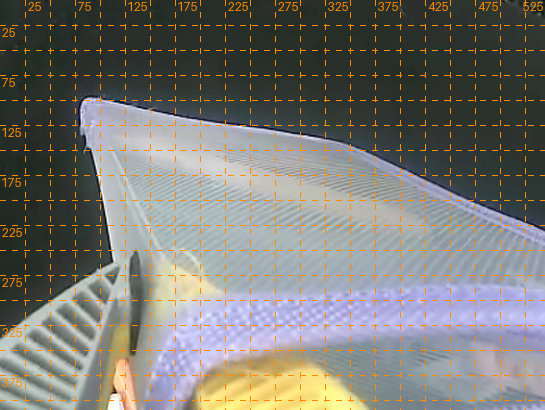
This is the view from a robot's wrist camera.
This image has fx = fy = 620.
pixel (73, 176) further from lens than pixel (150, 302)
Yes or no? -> yes
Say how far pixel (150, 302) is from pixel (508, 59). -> It comes to 32.8 centimetres.
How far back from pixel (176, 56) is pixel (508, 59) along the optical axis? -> Pixel (508, 59) is 8.0 centimetres farther back.
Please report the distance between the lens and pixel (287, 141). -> 30.7 centimetres from the camera.
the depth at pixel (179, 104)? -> Pixel (179, 104) sits about 30.0 centimetres away.
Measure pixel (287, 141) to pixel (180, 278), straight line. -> Straight line: 19.4 centimetres.
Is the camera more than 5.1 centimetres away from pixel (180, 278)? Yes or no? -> yes
